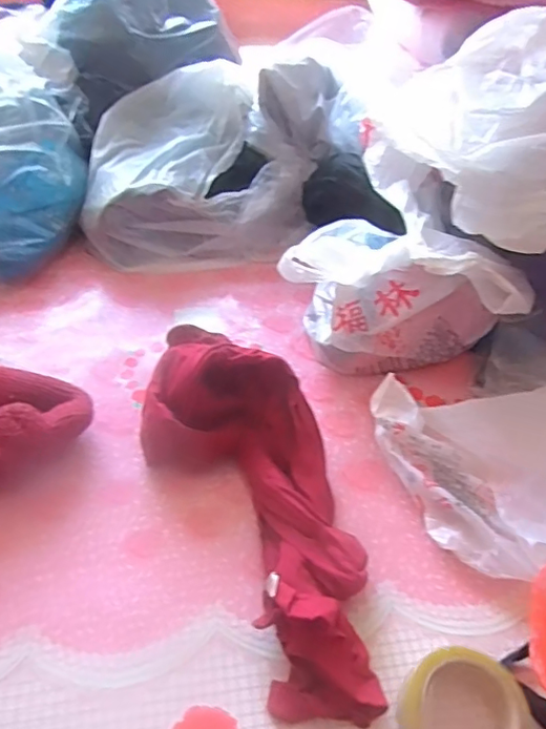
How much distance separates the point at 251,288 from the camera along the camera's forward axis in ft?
2.963

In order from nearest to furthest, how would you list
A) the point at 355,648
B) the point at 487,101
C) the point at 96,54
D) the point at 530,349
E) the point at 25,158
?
the point at 355,648 < the point at 487,101 < the point at 530,349 < the point at 25,158 < the point at 96,54

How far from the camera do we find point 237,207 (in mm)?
899

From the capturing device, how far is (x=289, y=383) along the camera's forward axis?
25.81 inches

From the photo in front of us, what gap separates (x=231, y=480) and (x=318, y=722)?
248 mm

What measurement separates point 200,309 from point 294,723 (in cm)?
54.2

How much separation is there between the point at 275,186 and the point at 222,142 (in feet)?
0.374

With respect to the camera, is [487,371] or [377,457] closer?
[377,457]

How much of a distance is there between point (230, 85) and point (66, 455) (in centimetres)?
64.2

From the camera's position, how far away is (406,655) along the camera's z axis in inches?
21.51

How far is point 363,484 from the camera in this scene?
2.211 ft

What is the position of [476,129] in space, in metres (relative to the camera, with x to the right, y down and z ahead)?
(0.230, -0.266, 0.659)

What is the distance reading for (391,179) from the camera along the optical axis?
0.771m

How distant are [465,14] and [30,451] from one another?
3.713 feet

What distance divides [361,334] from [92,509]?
376mm

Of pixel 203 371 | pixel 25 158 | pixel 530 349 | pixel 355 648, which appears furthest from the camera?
pixel 25 158

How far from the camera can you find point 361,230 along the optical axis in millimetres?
795

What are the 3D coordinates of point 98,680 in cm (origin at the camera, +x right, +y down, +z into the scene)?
(-15.4, 27.7, 51.2)

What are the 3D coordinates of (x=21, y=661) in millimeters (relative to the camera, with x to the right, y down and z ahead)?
(-223, 263, 517)

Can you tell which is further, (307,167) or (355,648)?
(307,167)

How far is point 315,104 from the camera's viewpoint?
936mm

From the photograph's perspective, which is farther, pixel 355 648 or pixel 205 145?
pixel 205 145

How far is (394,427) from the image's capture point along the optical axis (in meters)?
0.678
